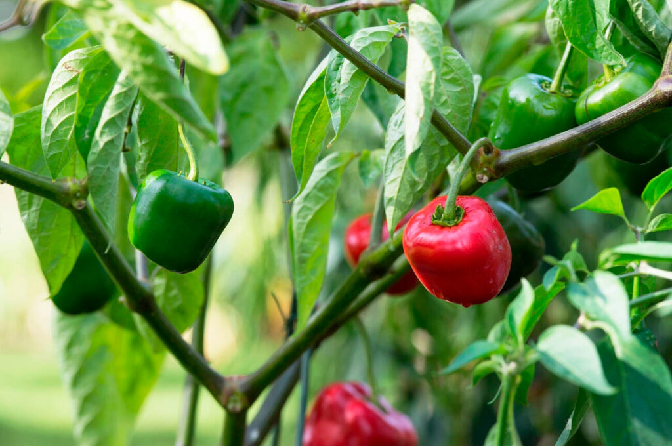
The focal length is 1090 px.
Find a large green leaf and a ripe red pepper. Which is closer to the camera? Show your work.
Large green leaf: pixel (40, 210), depth ~ 51.9 cm
Ripe red pepper: pixel (459, 252), depth ~ 44.2 cm
Depths: 44.2 < 51.9
Closer to the camera: ripe red pepper
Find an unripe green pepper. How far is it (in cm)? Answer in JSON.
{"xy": [532, 127], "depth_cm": 49.9}
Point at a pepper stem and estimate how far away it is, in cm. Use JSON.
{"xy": [450, 205], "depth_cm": 44.2}
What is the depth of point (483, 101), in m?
0.589
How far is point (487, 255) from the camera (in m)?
0.444
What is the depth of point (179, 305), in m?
0.612
